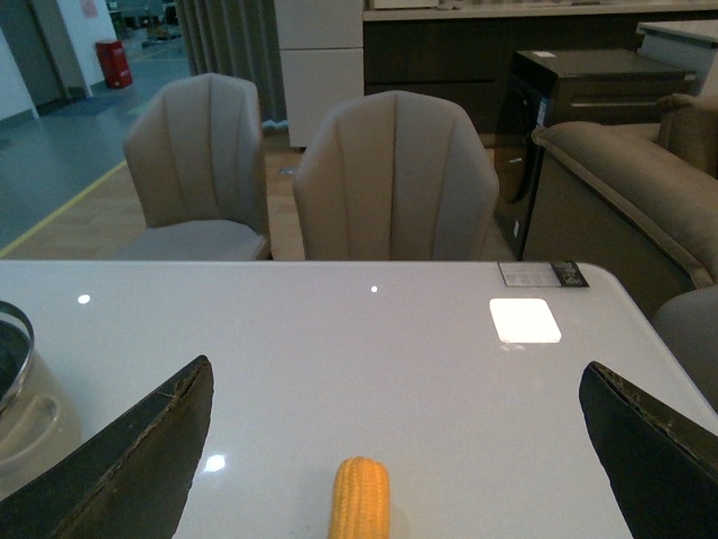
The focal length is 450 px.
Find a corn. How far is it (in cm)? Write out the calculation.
Position in the image: (360, 500)
Edge pixels: (333, 498), (388, 498)
Apparent size = 388 − 333 = 55 px
Actual size ≈ 4.7 cm
Depth = focal length × actual size ÷ apparent size = 450 × 4.7 ÷ 55 = 38.5 cm
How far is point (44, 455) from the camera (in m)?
0.378
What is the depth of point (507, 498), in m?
0.440
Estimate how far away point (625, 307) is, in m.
0.718
